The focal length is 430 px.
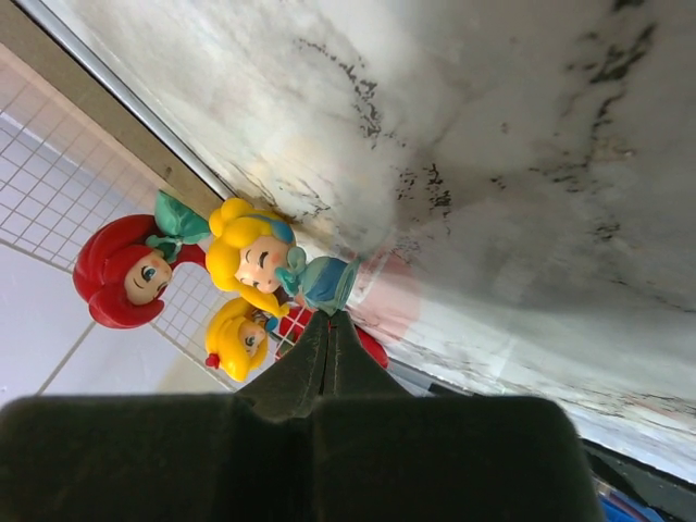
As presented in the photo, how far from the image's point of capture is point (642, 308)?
7.0 centimetres

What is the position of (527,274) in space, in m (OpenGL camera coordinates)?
(0.035, -0.002, -0.083)

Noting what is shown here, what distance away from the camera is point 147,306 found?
0.162 m

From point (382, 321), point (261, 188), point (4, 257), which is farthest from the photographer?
point (4, 257)

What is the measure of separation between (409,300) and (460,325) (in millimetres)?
21

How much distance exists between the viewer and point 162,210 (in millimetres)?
162

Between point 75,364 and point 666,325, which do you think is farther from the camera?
point 75,364

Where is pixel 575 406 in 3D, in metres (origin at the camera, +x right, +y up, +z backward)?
(0.087, -0.055, -0.163)

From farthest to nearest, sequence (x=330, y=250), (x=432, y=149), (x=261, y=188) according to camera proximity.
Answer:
(x=330, y=250) > (x=261, y=188) > (x=432, y=149)

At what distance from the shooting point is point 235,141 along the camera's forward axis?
109 millimetres

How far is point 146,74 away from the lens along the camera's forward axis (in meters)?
0.102

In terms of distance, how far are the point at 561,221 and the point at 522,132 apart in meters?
0.018

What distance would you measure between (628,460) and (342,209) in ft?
0.670

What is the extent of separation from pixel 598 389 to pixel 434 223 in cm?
8.4

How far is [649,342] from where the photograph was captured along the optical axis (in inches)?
3.15

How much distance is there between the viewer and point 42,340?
1.591 ft

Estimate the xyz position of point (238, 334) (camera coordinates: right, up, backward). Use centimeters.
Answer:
(-6.0, -3.8, -22.8)

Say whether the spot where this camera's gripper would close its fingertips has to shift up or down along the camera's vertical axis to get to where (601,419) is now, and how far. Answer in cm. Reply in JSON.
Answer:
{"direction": "down", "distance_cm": 3.9}

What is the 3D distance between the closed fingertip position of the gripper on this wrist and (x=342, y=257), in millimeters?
24

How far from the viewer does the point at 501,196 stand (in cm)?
6.4

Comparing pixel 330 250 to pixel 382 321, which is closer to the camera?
pixel 330 250

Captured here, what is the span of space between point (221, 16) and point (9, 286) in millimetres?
554

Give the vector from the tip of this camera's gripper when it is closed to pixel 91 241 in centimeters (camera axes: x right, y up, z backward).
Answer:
(-8.8, 2.7, -0.5)

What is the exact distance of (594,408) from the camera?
0.150 meters

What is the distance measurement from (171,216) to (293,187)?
6.9 centimetres

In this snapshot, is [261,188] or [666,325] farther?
[261,188]

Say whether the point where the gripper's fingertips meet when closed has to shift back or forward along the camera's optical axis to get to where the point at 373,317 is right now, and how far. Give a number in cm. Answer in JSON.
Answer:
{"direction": "forward", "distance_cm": 10.0}
